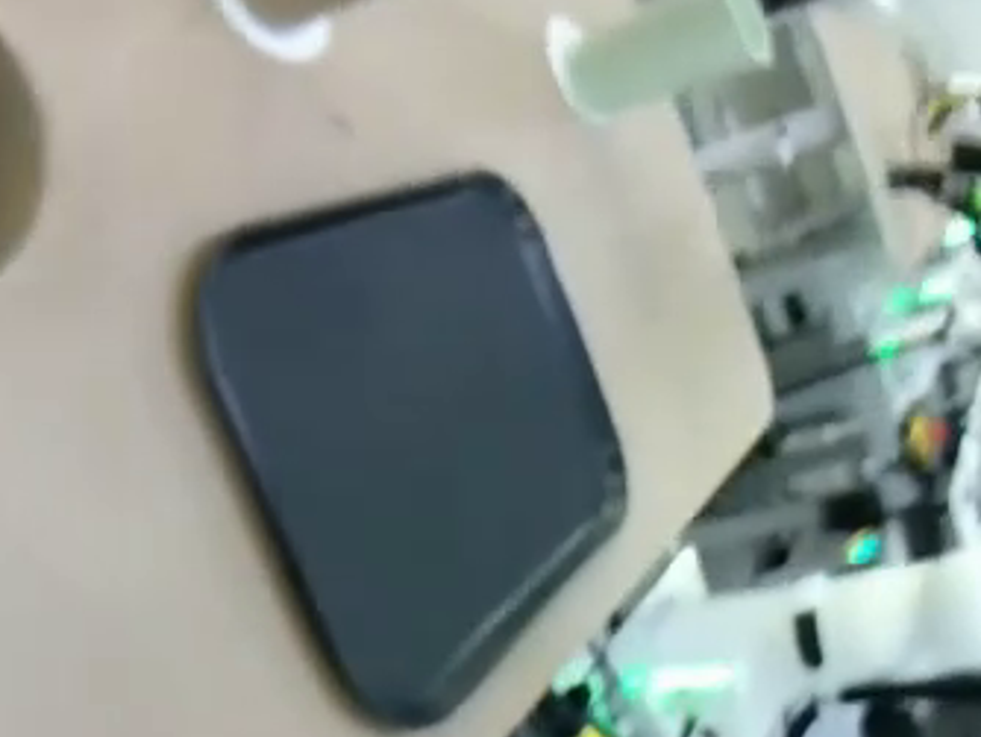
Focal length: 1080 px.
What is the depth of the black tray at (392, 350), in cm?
60.2
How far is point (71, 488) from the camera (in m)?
0.395
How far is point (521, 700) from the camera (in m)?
0.627
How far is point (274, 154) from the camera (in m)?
0.534
